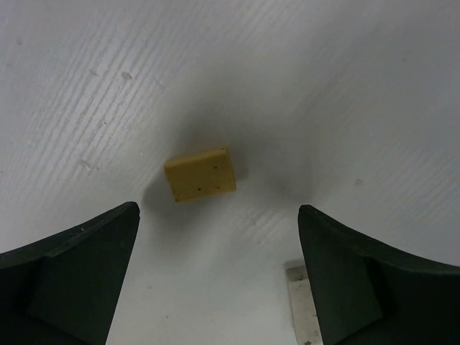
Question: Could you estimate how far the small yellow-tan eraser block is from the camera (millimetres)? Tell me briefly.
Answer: That's 139 mm.

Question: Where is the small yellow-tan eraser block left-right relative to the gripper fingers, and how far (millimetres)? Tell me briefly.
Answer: Roughly 8 mm to the left.

